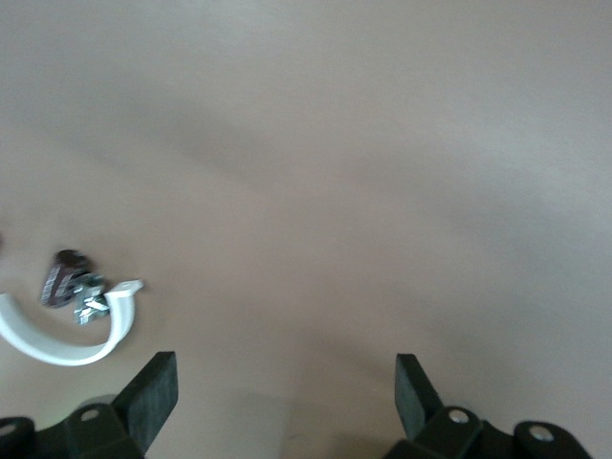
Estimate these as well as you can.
Farther one, the spot at pixel column 265, row 446 or the spot at pixel column 273, row 107?
(A) the spot at pixel column 273, row 107 (B) the spot at pixel column 265, row 446
Answer:
B
Looking at this photo, is the spot at pixel column 458, row 293 or the spot at pixel column 224, row 435 farther from where the picture was taken?
(A) the spot at pixel column 458, row 293 (B) the spot at pixel column 224, row 435
Answer:
B
What's the depth of the spot at pixel column 143, row 345 in this frame?
(A) 5.0 inches (B) 31.5 inches (C) 17.1 inches (D) 9.2 inches
Answer:
C
Is the spot at pixel column 263, row 344 less than 8 inches from the camera?
(A) Yes (B) No
Answer:
B
How much distance lies between the spot at pixel column 362, row 318 and the spot at pixel column 143, row 345, point to point?
(A) 10.2 inches (B) 4.9 inches (C) 21.0 inches (D) 43.4 inches
Answer:
A
What is the direct line distance between the spot at pixel column 224, row 435 and the spot at pixel column 273, row 107?
(A) 33.5 inches (B) 48.3 inches (C) 16.1 inches (D) 23.2 inches
Answer:
C
what is distance of the spot at pixel column 362, row 318 to the camera
(A) 15.4 inches (B) 22.6 inches
Answer:
A
